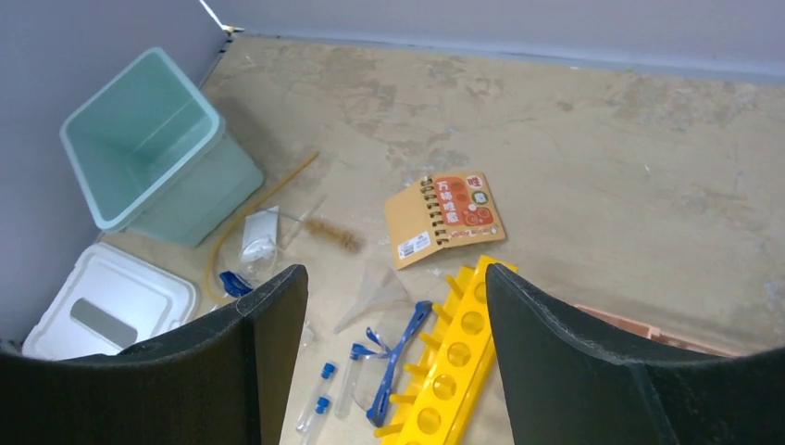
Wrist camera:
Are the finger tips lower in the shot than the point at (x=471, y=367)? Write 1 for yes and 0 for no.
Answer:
0
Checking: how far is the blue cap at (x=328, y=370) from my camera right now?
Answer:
0.488 m
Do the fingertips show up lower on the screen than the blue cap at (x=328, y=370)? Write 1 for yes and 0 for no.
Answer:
0
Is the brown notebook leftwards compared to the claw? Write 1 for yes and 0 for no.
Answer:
0
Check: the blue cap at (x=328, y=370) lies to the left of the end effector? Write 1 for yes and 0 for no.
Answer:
1
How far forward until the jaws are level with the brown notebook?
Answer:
0.248 m
